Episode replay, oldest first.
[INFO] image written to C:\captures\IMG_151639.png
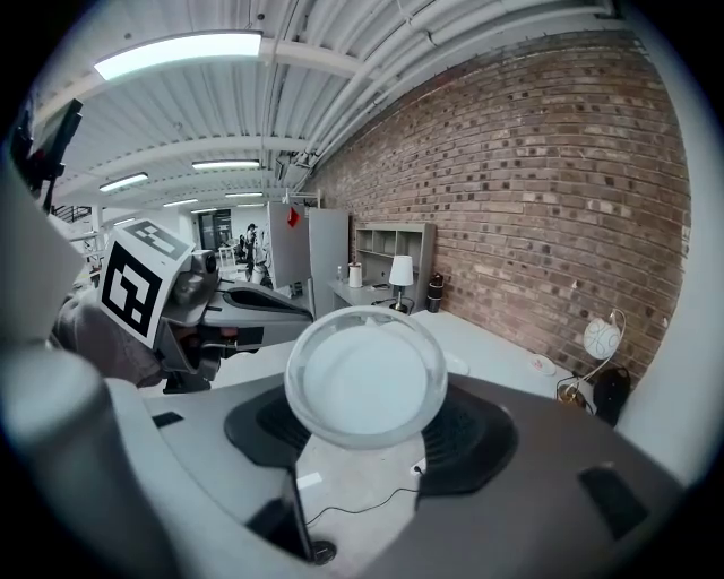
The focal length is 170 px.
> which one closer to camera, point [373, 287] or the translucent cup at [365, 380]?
translucent cup at [365, 380]
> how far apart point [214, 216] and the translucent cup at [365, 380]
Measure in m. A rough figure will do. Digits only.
6.5
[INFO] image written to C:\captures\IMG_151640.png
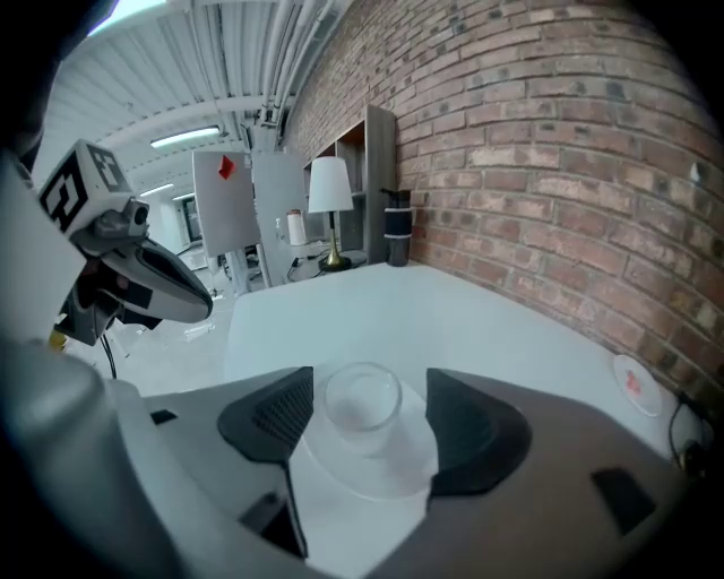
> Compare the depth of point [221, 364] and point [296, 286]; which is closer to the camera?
point [296, 286]
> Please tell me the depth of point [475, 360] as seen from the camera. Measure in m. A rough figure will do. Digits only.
0.2
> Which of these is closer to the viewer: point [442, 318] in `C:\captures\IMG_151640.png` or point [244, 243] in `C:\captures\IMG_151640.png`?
point [442, 318] in `C:\captures\IMG_151640.png`
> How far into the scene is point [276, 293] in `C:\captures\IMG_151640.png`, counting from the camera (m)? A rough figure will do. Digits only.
0.4
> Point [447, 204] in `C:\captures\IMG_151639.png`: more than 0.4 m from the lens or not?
Yes.
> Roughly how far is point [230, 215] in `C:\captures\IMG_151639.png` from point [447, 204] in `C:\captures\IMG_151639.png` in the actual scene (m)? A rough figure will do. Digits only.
6.0
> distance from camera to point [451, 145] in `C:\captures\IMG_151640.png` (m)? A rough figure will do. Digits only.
0.4
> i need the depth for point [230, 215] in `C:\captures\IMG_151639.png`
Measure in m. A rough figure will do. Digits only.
4.2
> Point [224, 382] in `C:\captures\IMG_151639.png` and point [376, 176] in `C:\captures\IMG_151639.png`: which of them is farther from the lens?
point [376, 176] in `C:\captures\IMG_151639.png`
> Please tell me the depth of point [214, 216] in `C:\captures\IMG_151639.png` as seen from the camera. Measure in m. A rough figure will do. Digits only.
4.0
